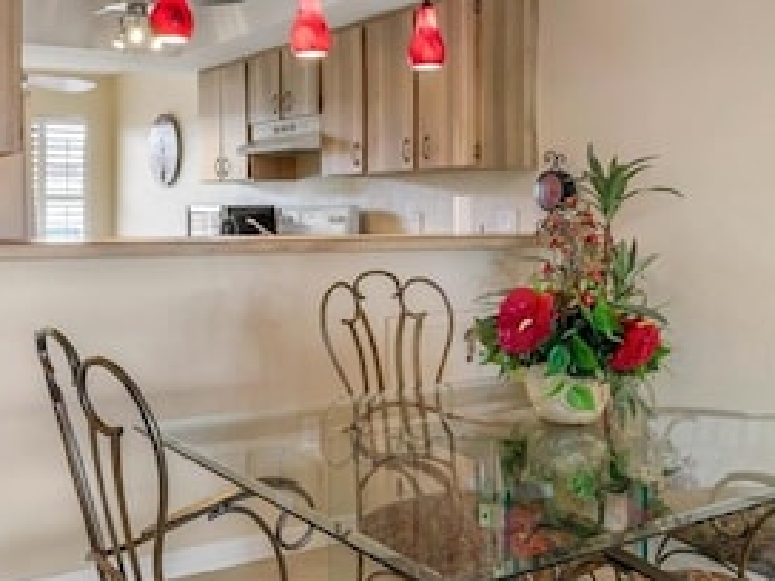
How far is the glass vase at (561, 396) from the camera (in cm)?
198.2
